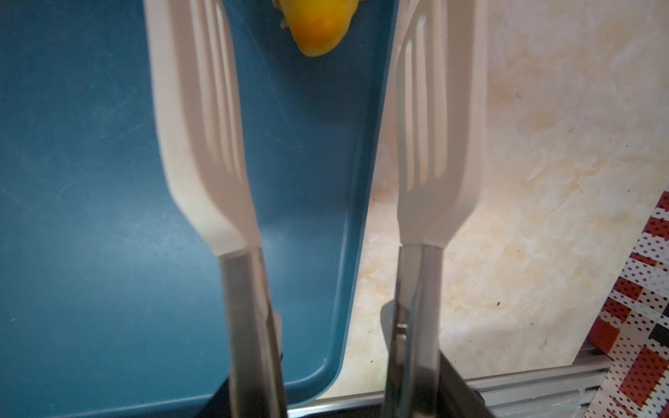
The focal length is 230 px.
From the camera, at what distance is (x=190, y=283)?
5.64 inches

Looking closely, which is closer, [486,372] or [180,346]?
[180,346]

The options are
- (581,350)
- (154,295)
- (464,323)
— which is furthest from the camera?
(581,350)

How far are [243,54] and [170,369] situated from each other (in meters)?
0.191

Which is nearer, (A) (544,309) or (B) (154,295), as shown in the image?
(B) (154,295)

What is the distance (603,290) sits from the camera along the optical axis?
0.257 metres

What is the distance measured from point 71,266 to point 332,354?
0.561 feet

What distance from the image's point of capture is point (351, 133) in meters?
0.138

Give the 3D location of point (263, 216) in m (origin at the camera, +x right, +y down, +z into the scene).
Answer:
(-0.045, 0.007, 0.141)

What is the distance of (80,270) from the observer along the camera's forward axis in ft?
0.417

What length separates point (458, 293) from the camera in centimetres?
20.7

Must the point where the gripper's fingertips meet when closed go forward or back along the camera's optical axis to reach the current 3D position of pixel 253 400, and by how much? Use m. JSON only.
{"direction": "back", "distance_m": 0.042}

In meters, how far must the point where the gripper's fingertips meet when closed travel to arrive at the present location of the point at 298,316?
0.085

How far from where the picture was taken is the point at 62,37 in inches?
3.88

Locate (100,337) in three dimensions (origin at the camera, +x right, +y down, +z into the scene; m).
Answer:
(-0.144, 0.075, 0.141)

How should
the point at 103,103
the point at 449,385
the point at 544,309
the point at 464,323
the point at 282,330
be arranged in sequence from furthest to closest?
1. the point at 544,309
2. the point at 464,323
3. the point at 282,330
4. the point at 103,103
5. the point at 449,385

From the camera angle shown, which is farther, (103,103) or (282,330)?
(282,330)

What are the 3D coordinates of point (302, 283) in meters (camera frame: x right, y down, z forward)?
(-0.025, 0.051, 0.162)

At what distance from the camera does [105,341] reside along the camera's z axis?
0.142 metres

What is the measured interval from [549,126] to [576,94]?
0.092 ft

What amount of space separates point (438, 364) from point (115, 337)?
184 mm

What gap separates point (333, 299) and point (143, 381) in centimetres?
13.6

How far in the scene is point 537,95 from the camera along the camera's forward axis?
6.56 inches

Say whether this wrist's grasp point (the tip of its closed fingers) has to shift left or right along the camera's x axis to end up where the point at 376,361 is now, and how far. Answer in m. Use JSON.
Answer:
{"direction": "right", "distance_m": 0.034}

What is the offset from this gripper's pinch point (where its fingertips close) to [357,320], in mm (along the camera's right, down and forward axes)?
(16, 38, 95)

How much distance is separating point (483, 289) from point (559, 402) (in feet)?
0.823

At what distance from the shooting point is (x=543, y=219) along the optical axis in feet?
0.669
